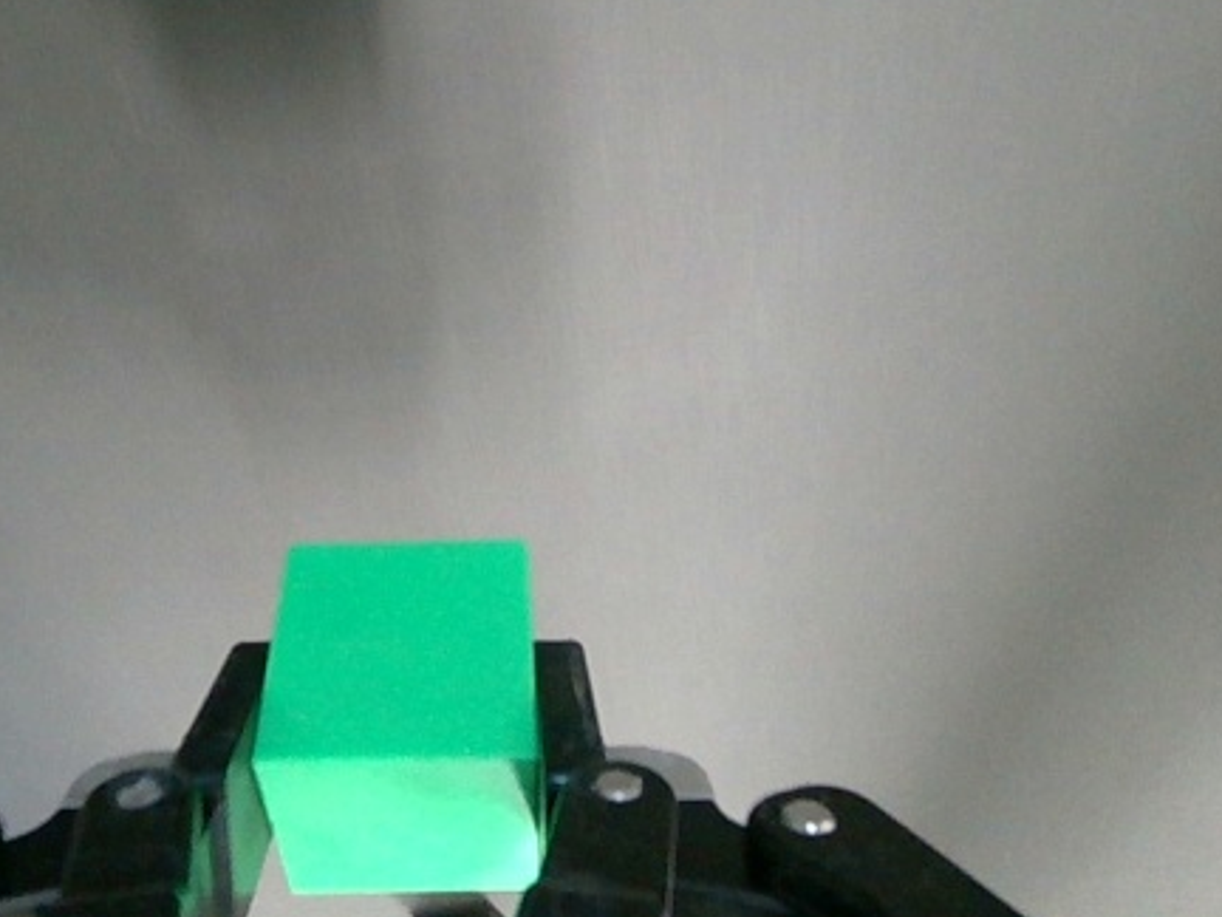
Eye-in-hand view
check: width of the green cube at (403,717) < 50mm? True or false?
True.
